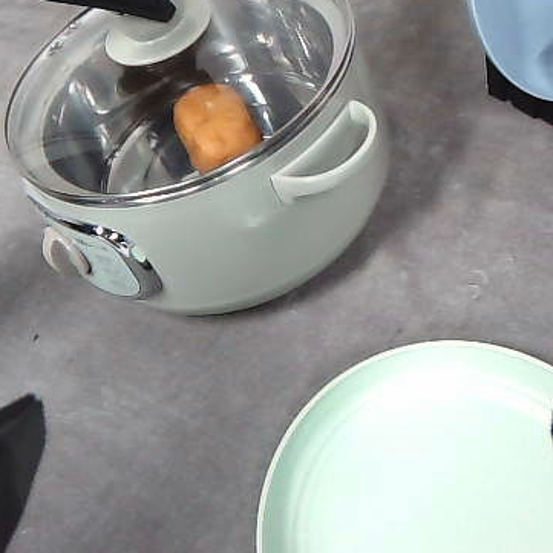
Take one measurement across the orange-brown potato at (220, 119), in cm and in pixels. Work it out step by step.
True size ≈ 5.1 cm
Opposite edges: (181, 139), (247, 106)
Size in pixels = √((247 - 181)² + (139 - 106)²) = 74 px
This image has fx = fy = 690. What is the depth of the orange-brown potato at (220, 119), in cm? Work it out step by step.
Depth = focal length × true size / size in pixels = 690 × 5.1 / 74 = 47.6 cm
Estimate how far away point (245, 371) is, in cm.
45.8
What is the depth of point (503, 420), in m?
0.386
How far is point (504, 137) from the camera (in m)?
0.522
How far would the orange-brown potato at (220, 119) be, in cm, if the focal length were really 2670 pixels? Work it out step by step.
Depth = focal length × true size / size in pixels = 2670 × 5.1 / 74 = 184.0 cm
